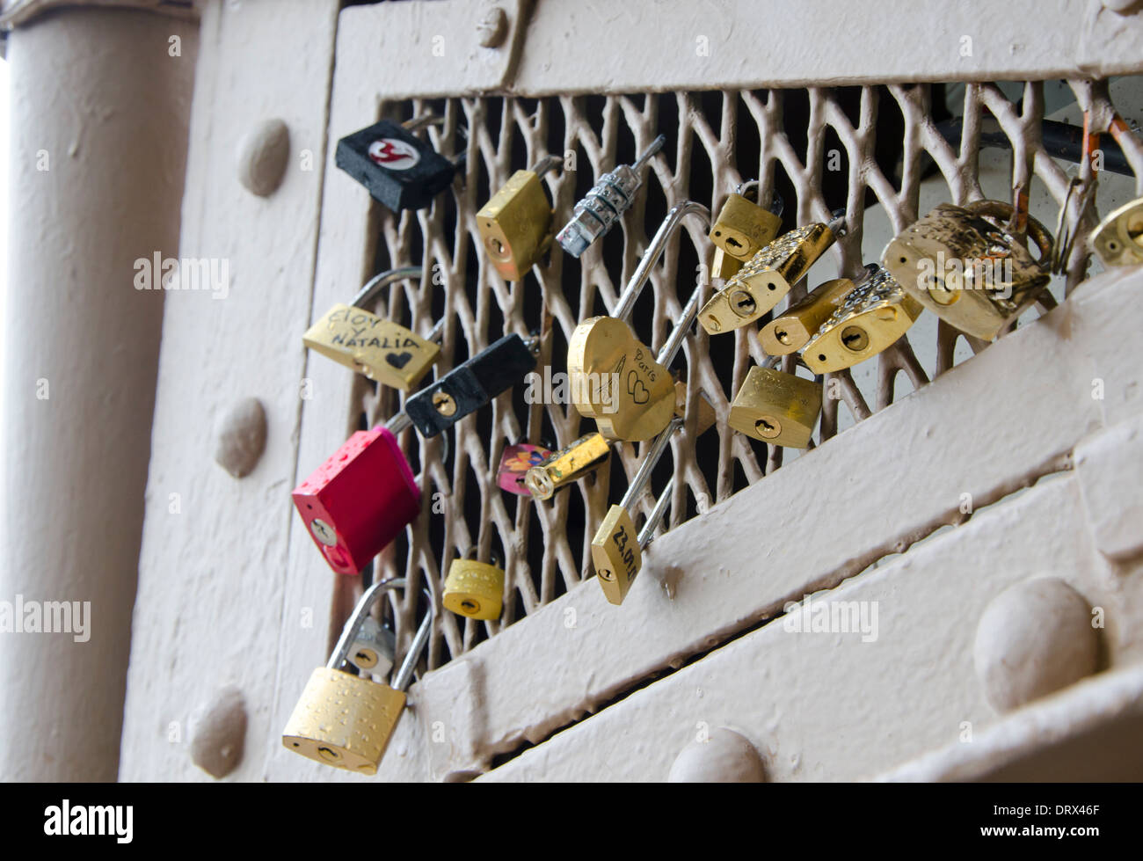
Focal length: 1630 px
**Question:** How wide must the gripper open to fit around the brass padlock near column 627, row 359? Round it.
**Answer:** That'd be about 4 cm.

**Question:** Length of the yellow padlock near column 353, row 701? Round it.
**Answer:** I'd guess 7 cm.

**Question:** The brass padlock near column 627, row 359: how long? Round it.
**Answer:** Looks like 8 cm.

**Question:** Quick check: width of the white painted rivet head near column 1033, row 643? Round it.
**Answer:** Around 4 cm across.

